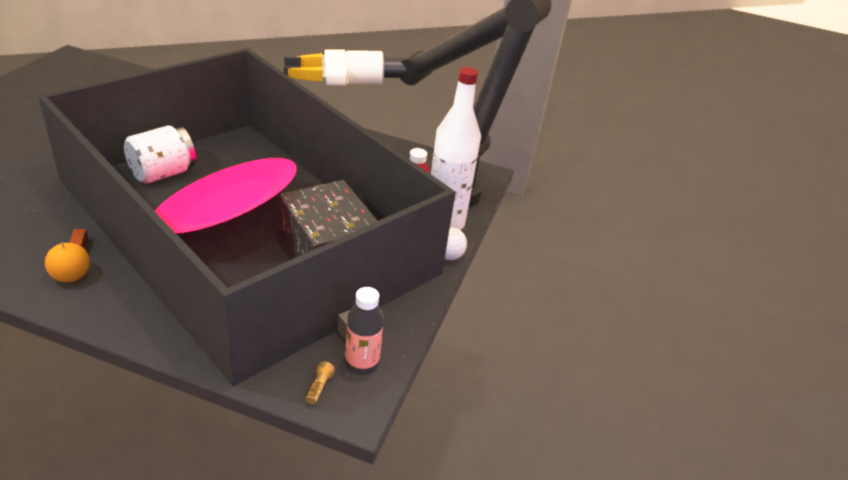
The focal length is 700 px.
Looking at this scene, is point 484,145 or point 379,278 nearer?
point 379,278

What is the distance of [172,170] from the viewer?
1.284 metres

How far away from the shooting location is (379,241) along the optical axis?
101.5 centimetres

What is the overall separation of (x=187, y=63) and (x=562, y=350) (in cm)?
134.3

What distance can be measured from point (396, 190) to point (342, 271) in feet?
0.788

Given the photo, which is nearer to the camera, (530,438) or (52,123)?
(52,123)

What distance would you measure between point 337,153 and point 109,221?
0.401 metres

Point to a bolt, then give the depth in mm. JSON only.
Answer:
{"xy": [320, 381], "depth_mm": 957}

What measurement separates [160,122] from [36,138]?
25.7 centimetres

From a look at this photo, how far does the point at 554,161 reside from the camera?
2963 millimetres

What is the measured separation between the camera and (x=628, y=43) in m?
4.104

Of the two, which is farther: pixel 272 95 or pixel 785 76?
pixel 785 76

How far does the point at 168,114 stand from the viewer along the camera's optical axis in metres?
1.348

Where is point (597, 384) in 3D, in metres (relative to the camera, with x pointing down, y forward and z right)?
(0.416, 2.016, 0.500)

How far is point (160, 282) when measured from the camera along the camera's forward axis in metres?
1.036

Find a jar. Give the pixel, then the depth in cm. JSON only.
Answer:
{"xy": [159, 153], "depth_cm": 125.2}

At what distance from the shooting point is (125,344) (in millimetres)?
996

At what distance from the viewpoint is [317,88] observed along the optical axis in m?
3.245

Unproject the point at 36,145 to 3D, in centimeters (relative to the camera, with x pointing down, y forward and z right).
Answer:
(-18.3, 135.5, -75.0)
